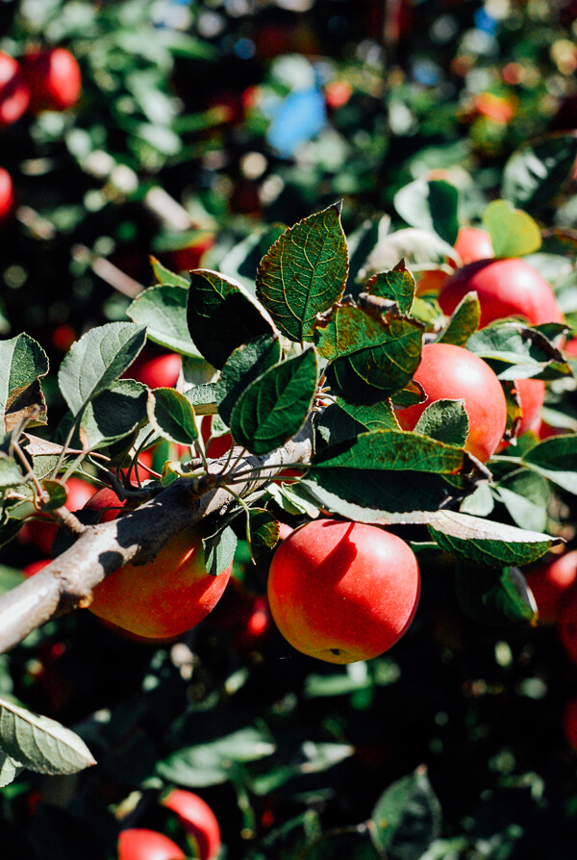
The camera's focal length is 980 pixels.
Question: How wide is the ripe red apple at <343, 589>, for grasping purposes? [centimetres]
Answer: approximately 7.3 centimetres

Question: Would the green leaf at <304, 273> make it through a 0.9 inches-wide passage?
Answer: no

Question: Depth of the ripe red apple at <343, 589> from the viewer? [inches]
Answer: approximately 18.4 inches

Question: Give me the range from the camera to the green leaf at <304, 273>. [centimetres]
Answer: approximately 45.3 centimetres

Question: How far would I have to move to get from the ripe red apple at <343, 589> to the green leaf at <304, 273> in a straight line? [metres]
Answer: approximately 0.150 metres

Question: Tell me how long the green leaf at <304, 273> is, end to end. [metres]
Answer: approximately 0.062 metres

